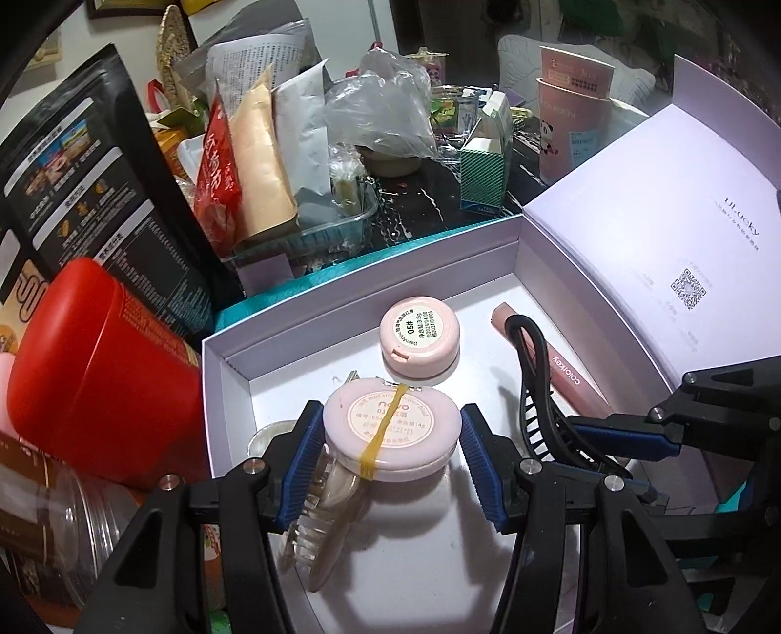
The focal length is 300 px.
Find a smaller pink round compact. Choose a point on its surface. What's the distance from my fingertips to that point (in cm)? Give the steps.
Where the fingertips would meet: at (388, 407), depth ≈ 13.1 cm
Smaller pink round compact: at (419, 341), depth ≈ 17.3 cm
Forward = object depth - fingertip depth = 17.3 - 13.1 = 4.2 cm
Right of the fingertips ≈ 1.8 cm
Down from the fingertips ≈ -2.8 cm
Distance = √(forward² + right² + down²) = √(4.2² + 1.8² + (-2.8)²) = 5.4 cm
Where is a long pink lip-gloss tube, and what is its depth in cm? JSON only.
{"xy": [557, 365], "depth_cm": 16.1}
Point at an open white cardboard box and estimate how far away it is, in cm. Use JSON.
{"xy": [273, 337], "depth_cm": 17.7}
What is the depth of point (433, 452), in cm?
10.2
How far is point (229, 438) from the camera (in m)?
0.14
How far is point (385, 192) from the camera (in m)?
0.33
